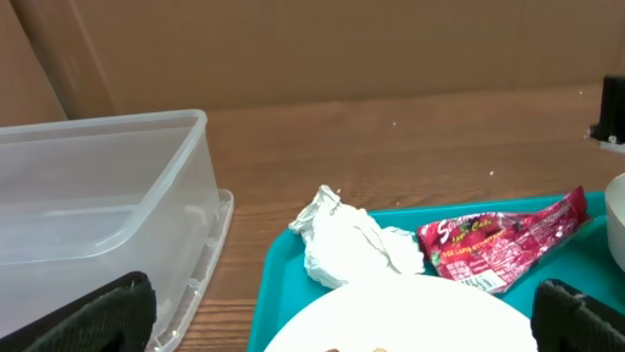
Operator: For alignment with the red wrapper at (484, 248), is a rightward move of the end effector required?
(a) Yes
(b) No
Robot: (a) Yes
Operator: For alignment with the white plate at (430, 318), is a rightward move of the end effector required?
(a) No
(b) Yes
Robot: (b) Yes
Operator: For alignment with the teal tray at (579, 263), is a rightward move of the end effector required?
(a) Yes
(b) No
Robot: (a) Yes
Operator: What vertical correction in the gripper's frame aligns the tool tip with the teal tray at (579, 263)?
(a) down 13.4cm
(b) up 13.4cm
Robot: (a) down 13.4cm
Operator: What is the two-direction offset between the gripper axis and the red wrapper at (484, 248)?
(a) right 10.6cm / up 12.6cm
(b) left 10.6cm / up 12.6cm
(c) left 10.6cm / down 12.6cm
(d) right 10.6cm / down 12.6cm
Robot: (d) right 10.6cm / down 12.6cm
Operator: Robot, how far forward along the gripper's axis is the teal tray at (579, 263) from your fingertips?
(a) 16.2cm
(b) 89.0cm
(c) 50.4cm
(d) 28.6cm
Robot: (a) 16.2cm
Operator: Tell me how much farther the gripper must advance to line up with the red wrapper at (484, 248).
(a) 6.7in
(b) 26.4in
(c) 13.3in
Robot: (a) 6.7in
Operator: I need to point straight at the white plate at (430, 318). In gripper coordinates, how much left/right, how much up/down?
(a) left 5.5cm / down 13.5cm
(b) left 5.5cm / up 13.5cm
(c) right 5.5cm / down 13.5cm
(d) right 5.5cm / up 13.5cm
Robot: (c) right 5.5cm / down 13.5cm
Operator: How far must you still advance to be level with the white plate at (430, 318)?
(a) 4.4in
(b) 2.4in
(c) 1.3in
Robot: (a) 4.4in
